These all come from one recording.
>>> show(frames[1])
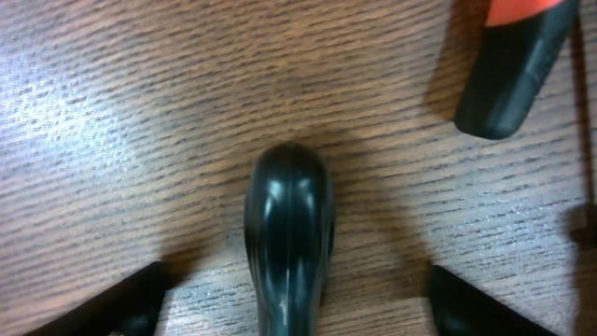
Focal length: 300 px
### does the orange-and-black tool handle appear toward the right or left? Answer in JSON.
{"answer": "right"}

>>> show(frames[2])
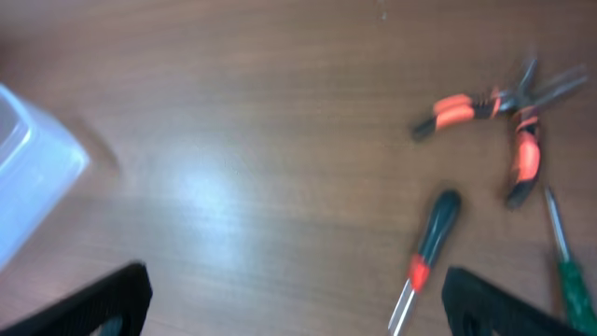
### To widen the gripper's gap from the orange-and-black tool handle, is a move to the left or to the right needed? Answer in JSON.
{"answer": "left"}

